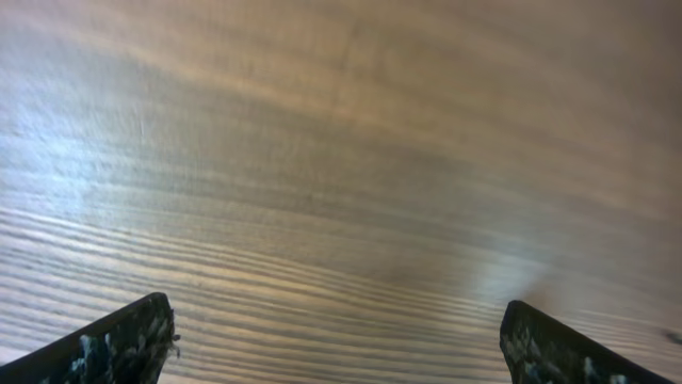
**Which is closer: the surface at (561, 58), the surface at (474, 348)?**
surface at (474, 348)

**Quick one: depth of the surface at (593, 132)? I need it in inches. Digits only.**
15.4

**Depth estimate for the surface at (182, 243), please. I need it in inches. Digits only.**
9.7

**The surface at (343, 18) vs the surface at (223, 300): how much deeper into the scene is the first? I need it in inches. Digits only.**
2.7

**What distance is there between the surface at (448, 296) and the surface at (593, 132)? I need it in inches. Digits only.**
10.5

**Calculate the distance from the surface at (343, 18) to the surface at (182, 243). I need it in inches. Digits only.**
9.4

